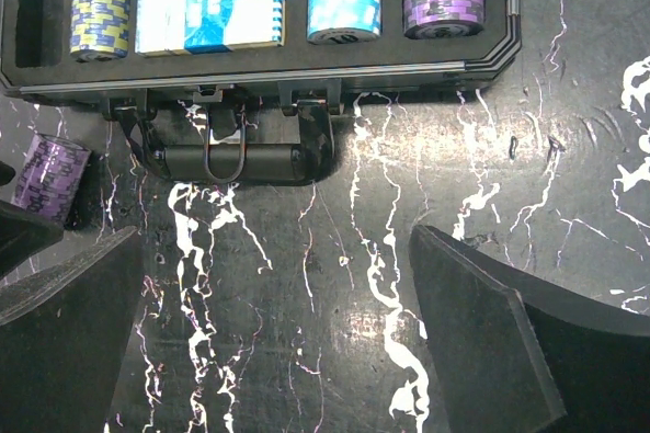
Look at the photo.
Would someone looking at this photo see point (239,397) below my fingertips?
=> yes
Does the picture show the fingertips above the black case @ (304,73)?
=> no
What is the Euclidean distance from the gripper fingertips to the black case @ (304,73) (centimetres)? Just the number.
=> 13.5
